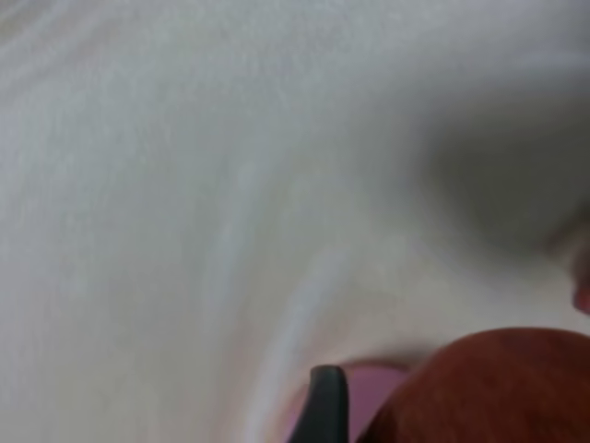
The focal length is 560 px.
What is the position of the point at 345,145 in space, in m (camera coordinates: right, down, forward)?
(0.017, -0.031, 0.214)

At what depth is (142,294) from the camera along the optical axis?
0.237 metres

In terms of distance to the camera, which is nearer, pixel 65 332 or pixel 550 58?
pixel 550 58

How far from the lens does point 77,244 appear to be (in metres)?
0.226

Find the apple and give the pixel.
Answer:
[483, 392]

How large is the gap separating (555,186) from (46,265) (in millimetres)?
207

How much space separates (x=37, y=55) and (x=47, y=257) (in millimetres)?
79

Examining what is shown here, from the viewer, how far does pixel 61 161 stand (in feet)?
0.695

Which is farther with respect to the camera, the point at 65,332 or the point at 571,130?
the point at 65,332

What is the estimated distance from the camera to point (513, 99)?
0.688 ft

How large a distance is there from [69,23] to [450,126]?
0.140 meters

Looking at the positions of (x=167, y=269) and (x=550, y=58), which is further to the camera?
(x=167, y=269)

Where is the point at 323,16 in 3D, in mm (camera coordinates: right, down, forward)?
(8, -72, 195)

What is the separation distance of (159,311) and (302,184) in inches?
3.31

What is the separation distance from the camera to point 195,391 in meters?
0.259

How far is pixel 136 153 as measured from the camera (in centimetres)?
21.2

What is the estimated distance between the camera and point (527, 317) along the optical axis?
0.249 m

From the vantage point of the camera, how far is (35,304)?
23.7 centimetres
